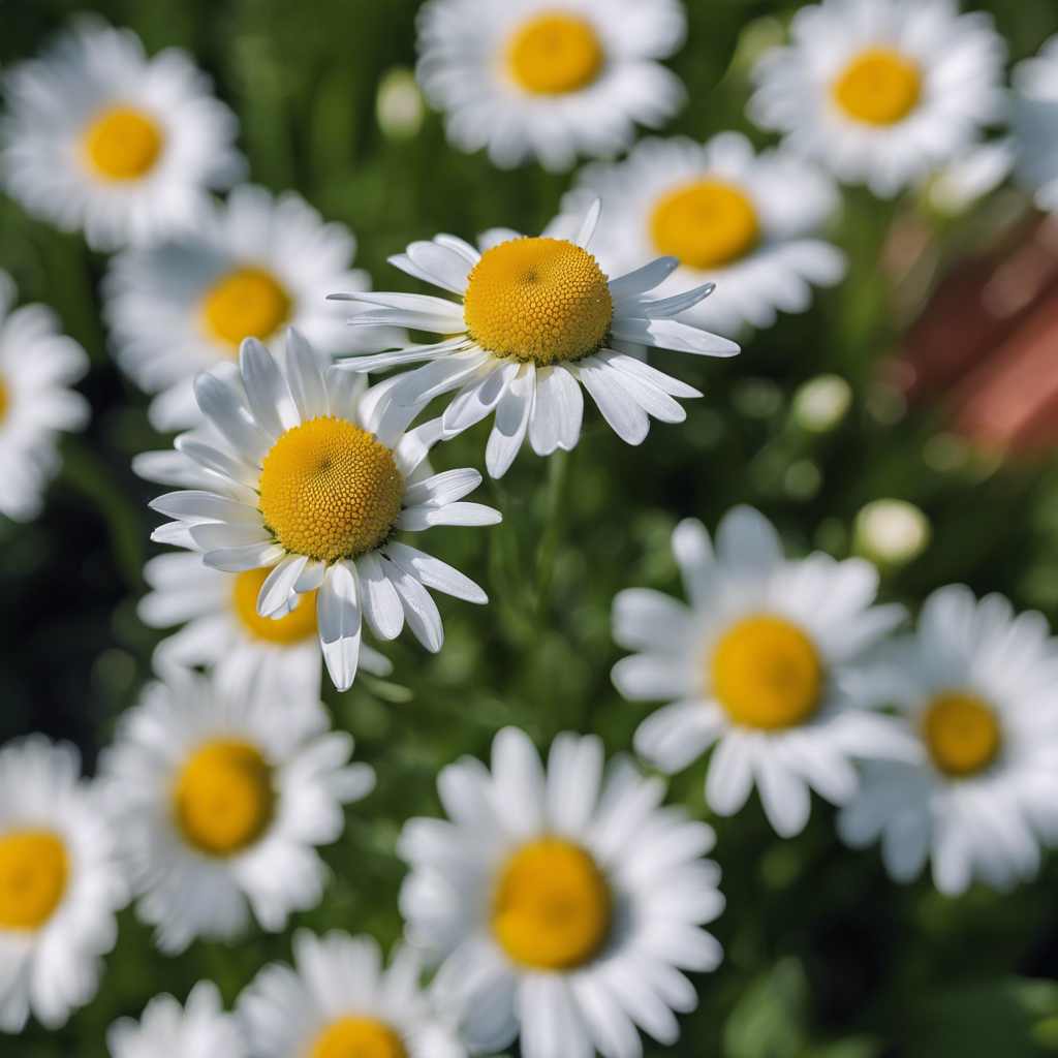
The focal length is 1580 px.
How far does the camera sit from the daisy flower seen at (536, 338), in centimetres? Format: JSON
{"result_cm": 18.2}
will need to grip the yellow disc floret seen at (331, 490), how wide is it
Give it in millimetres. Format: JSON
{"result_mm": 16}
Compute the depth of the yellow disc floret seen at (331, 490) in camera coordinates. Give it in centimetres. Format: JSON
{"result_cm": 18.0}
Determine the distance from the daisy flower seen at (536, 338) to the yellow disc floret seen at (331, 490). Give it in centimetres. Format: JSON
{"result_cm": 2.9}
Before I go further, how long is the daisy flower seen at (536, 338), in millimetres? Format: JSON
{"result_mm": 45}
